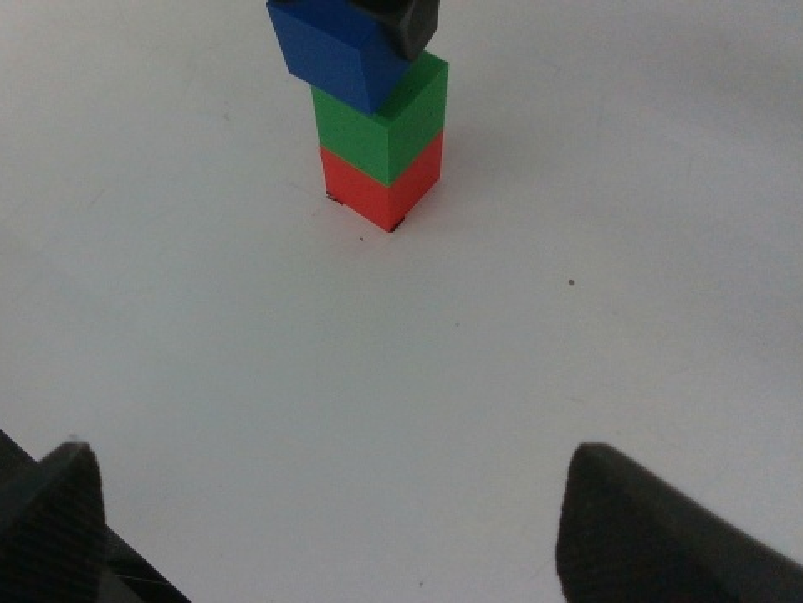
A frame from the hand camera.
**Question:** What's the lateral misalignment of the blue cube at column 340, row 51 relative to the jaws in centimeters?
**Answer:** Right 1.4 centimeters

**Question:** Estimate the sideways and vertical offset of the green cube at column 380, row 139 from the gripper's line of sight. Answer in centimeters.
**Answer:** Right 3.8 centimeters; up 1.4 centimeters

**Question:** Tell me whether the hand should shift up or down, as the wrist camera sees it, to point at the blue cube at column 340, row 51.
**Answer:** Up

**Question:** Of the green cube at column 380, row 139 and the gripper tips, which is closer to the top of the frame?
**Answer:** The green cube at column 380, row 139

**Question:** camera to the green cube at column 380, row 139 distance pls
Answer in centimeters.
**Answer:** 38.1 centimeters

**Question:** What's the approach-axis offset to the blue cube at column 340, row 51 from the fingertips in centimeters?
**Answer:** 24.3 centimeters

